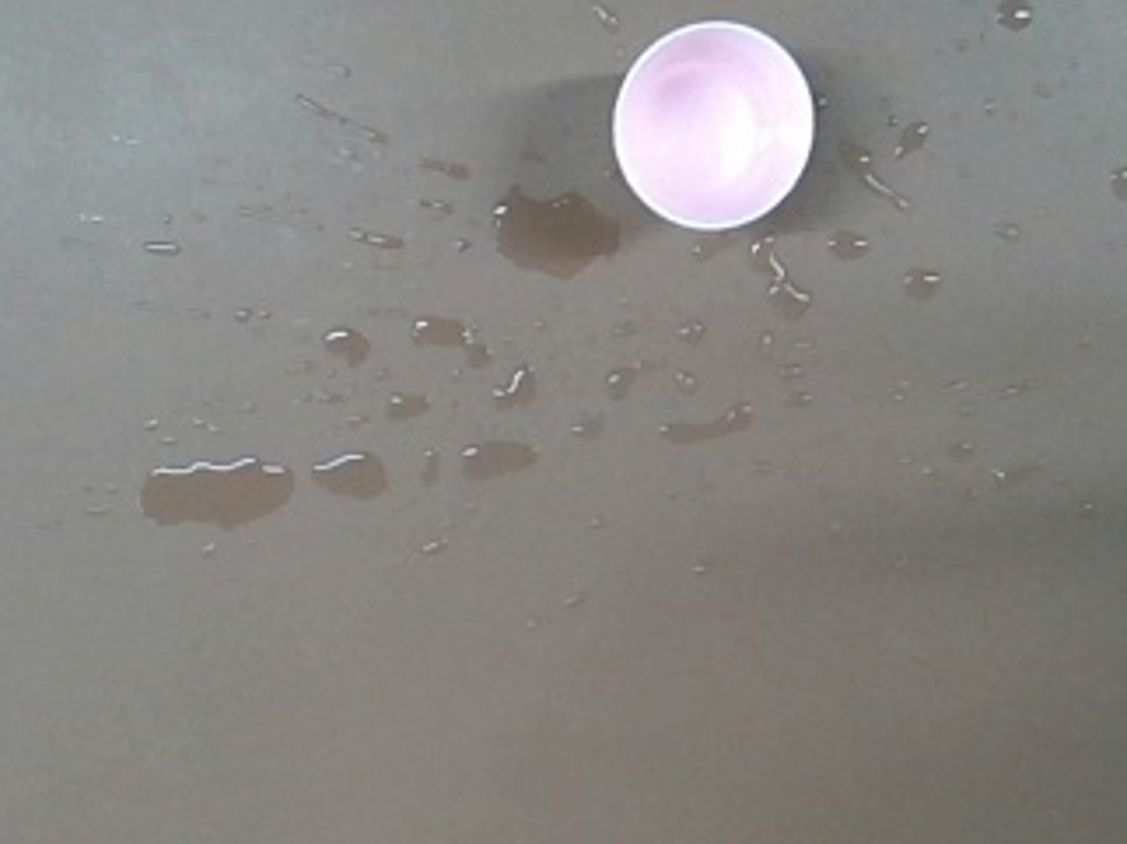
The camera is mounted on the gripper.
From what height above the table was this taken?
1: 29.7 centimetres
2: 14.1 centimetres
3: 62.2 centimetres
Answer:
3
